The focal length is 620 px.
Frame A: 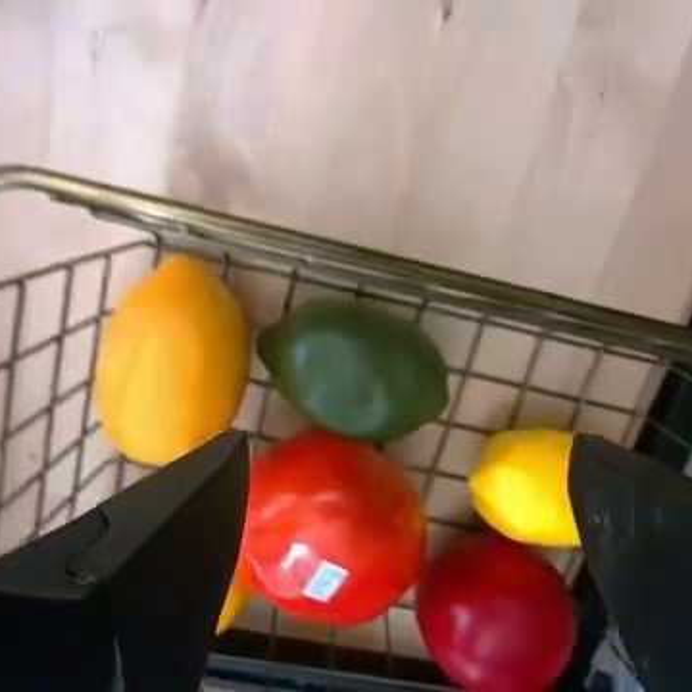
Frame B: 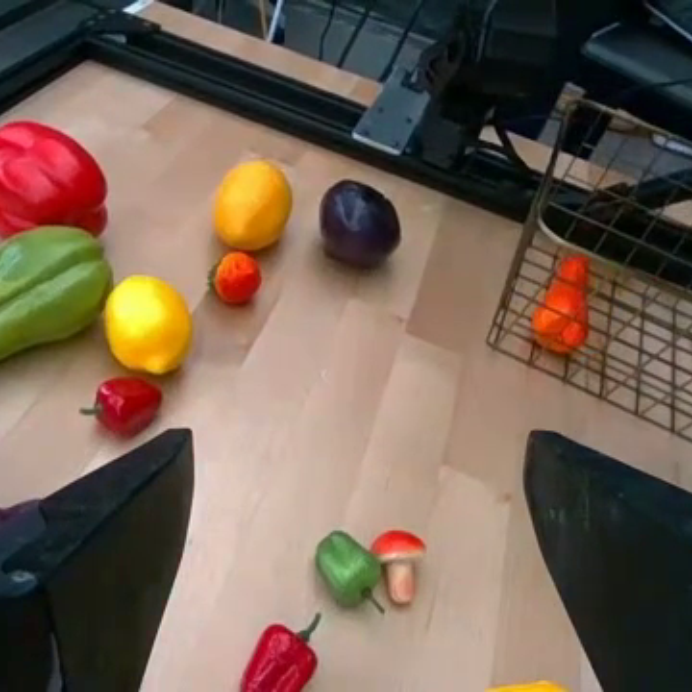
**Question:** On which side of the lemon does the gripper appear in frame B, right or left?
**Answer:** Right.

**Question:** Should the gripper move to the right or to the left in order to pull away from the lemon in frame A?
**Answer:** Left.

